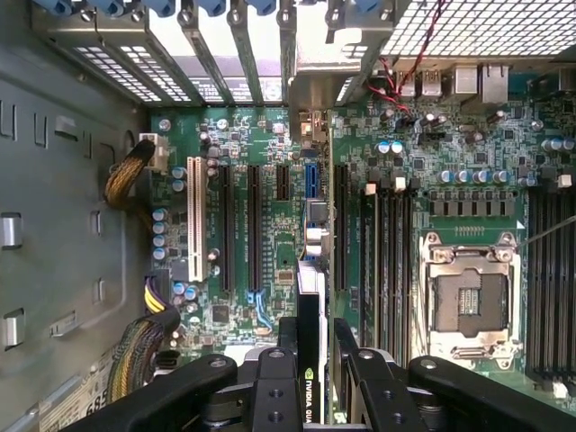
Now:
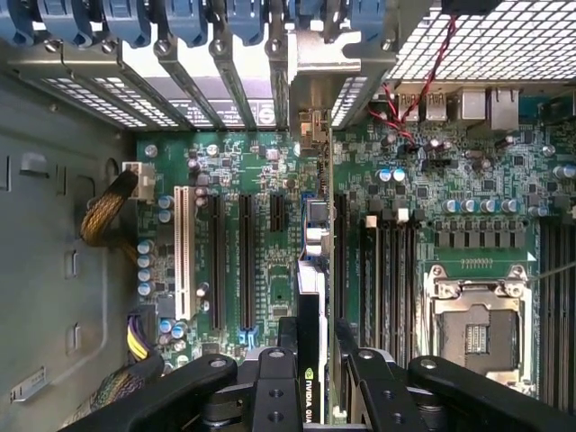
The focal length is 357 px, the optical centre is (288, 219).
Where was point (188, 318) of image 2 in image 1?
[200, 279]
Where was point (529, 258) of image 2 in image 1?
[518, 226]
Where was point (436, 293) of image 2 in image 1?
[431, 259]
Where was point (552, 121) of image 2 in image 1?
[540, 97]
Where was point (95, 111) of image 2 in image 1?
[117, 83]
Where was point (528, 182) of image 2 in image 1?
[518, 155]
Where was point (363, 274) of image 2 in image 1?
[363, 240]
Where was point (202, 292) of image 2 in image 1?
[213, 256]
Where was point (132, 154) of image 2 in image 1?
[147, 128]
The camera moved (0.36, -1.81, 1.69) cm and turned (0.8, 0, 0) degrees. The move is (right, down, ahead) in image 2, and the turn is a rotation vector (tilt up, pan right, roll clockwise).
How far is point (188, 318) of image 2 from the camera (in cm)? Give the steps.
Same point in image 1: (200, 279)
Lens distortion: small
Corrected for the turn = (200, 279) rotated by (-0.8, 0, 0) degrees = (200, 284)
Shift in y = 284 − 318 = -34 px
Pixels from centre = 284 − 219 = 65 px
Depth = (focal length × move down − pixels from centre × move ahead) ÷ shift = (357 × (-1.81) − 65 × 1.69) ÷ (-34) = (-646.17 − 109.85) ÷ (-34) = -756.02 ÷ (-34) = 22.2 cm
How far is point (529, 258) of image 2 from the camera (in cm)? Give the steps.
Same point in image 1: (518, 226)
Lens distortion: small
Corrected for the turn = (518, 226) rotated by (-0.8, 0, 0) degrees = (518, 231)
Shift in y = 231 − 258 = -27 px
Pixels from centre = 231 − 219 = 12 px
Depth = (focal length × move down − pixels from centre × move ahead) ÷ shift = (357 × (-1.81) − 12 × 1.69) ÷ (-27) = (-646.17 − 20.28) ÷ (-27) = -666.45 ÷ (-27) = 24.7 cm
